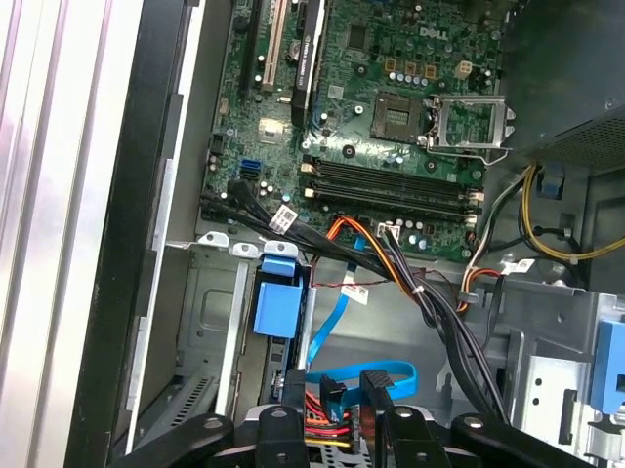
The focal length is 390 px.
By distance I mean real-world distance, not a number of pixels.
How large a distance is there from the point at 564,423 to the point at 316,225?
0.218 m

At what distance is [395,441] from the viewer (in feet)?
0.322

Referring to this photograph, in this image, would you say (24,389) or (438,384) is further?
(24,389)

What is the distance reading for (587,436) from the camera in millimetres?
200

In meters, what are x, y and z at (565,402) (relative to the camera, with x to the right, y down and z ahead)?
(0.133, 0.085, 0.199)

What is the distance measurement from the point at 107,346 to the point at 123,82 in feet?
0.898

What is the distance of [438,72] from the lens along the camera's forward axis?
350 millimetres

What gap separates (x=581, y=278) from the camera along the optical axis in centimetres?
34.8

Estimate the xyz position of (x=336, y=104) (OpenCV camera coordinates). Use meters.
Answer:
(0.023, -0.119, 0.344)

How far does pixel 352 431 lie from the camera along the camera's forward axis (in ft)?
0.681

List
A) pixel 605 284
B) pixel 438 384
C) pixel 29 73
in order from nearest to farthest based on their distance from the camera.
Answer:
1. pixel 438 384
2. pixel 605 284
3. pixel 29 73

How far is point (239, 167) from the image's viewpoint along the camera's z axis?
33.6cm

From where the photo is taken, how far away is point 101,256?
0.577 ft

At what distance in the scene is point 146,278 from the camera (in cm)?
18.2

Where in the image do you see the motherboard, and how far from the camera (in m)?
(391, 117), 0.346 m

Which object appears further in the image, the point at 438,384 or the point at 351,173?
the point at 351,173

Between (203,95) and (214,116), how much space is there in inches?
1.58

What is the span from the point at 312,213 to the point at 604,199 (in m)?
0.263
